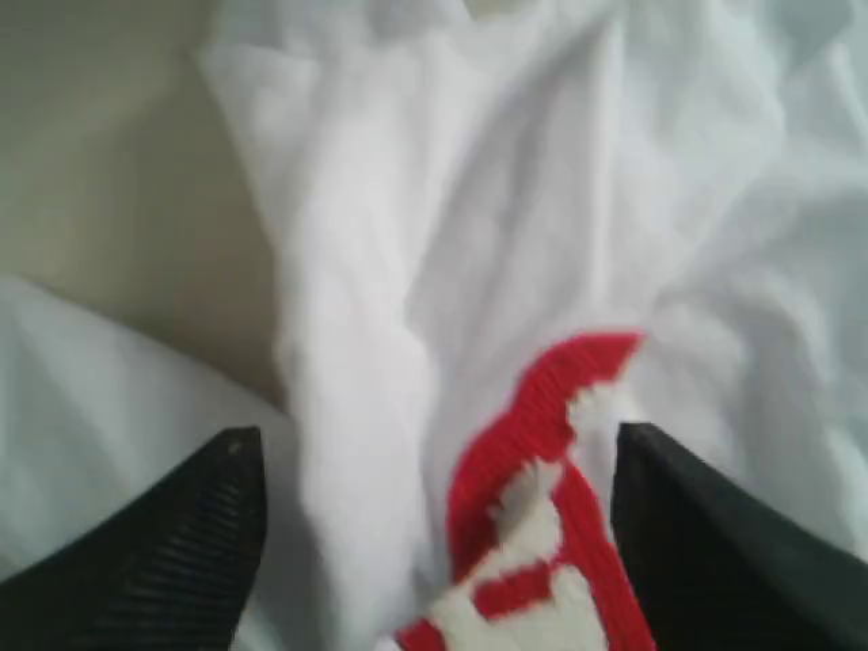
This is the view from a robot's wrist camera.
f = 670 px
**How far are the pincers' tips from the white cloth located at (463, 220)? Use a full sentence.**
The white cloth located at (463, 220) is located 3.4 in from the end effector's fingertips.

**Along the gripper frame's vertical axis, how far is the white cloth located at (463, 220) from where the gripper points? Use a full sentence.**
The up/down move of the end effector in its own frame that lines it up with the white cloth located at (463, 220) is 1.0 in up.

